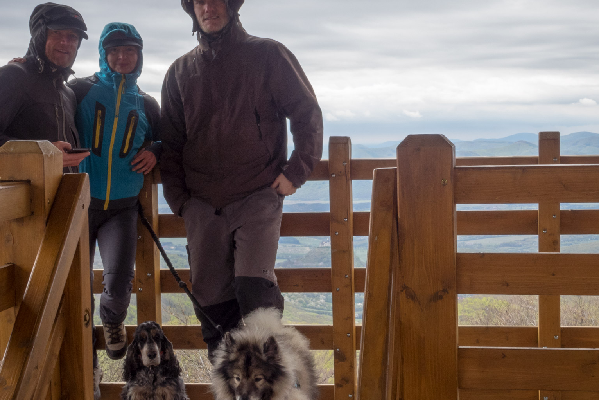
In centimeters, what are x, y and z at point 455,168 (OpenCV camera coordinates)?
(52, -10, 179)

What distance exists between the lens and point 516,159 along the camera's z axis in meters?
3.61

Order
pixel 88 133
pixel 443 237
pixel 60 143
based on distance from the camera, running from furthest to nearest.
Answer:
pixel 88 133 > pixel 60 143 > pixel 443 237

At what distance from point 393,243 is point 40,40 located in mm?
2329

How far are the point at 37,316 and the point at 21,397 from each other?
23 centimetres

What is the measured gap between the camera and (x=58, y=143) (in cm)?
270

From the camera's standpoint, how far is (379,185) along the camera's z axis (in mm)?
1808

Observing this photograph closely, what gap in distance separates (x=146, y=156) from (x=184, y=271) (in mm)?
847

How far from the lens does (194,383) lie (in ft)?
11.4

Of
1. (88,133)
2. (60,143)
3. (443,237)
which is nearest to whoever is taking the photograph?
(443,237)

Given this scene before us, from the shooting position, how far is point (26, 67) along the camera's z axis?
300 cm

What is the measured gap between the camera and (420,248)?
179 centimetres

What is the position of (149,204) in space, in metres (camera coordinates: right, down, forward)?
(-0.91, 0.03, 3.37)

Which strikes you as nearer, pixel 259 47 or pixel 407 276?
pixel 407 276

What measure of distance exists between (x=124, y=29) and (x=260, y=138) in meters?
1.00

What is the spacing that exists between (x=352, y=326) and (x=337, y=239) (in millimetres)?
526

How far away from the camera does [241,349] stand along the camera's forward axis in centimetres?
250

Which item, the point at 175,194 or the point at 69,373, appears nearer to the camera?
the point at 69,373

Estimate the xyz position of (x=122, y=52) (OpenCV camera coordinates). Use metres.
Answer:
(-1.00, -0.83, 3.16)

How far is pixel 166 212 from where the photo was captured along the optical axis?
3.58 meters

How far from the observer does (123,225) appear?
311 centimetres

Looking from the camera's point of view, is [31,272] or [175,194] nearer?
[31,272]

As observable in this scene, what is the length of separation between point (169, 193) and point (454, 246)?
70.9 inches
